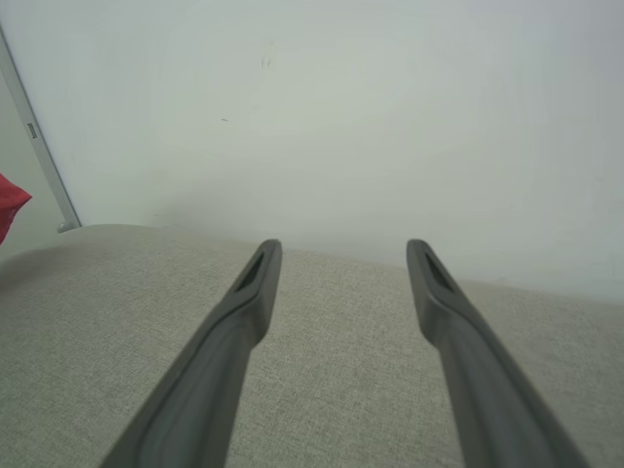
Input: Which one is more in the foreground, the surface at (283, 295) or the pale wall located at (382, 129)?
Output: The surface at (283, 295).
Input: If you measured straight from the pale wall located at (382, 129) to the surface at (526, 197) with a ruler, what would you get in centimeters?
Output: 23.5 centimeters.
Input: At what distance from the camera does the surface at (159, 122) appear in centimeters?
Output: 66.8 centimeters.
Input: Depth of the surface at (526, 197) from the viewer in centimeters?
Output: 43.0 centimeters.
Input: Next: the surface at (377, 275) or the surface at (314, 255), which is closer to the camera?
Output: The surface at (377, 275).
